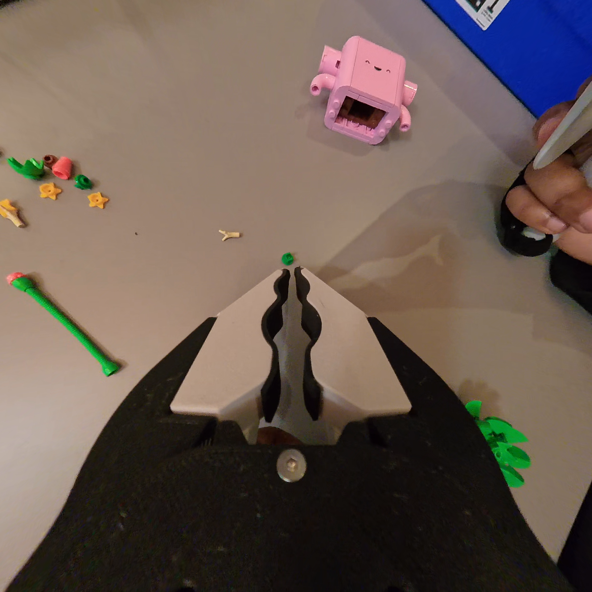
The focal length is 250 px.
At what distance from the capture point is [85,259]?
5.59 inches

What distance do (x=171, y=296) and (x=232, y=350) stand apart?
0.088 m

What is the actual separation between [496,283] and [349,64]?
19.6 cm

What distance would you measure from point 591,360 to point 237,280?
301 millimetres

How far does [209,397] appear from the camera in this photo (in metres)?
0.067

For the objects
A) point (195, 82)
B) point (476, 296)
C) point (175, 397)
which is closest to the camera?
point (175, 397)

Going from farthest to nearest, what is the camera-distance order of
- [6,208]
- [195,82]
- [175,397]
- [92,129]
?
[195,82] > [92,129] > [6,208] > [175,397]

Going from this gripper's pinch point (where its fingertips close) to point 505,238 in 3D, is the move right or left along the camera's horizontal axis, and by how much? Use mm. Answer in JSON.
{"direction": "right", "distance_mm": 167}

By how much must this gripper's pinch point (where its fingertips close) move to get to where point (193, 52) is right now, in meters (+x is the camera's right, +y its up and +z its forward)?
(-0.074, 0.160, 0.025)

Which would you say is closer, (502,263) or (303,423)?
(303,423)

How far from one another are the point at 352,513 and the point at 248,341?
0.176 ft

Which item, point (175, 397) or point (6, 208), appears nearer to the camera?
point (175, 397)

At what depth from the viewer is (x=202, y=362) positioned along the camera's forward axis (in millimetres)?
77

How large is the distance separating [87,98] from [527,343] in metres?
0.360

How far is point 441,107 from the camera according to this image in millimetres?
222

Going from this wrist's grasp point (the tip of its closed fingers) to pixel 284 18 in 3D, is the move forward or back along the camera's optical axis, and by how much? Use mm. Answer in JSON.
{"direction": "forward", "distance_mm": 47}

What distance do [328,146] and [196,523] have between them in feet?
0.713

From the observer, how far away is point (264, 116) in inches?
7.19

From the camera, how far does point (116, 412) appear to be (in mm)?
64

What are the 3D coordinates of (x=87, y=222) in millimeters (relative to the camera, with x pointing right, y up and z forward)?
(-122, 43, 145)

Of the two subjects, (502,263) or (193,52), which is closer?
(193,52)

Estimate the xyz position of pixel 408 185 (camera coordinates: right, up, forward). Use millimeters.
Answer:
(91, 90, 201)

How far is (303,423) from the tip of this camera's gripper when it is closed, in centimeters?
9.3

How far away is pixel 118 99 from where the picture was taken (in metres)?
0.161

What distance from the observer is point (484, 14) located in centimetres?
21.9

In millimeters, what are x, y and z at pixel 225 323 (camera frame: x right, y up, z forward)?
(-26, -10, 93)

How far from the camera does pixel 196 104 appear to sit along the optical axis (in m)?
0.172
